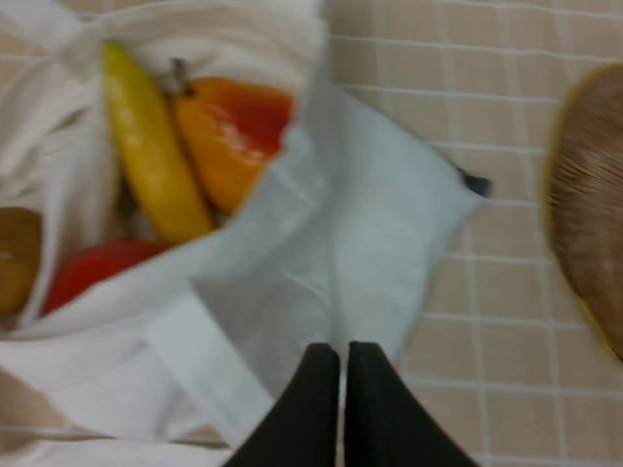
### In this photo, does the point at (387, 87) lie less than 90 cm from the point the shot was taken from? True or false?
True.

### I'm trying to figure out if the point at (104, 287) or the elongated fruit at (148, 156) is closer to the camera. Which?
It looks like the point at (104, 287) is nearer.

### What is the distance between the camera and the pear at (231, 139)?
Roughly 30.1 cm.

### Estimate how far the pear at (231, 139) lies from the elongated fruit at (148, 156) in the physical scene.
It's about 4.2 cm.

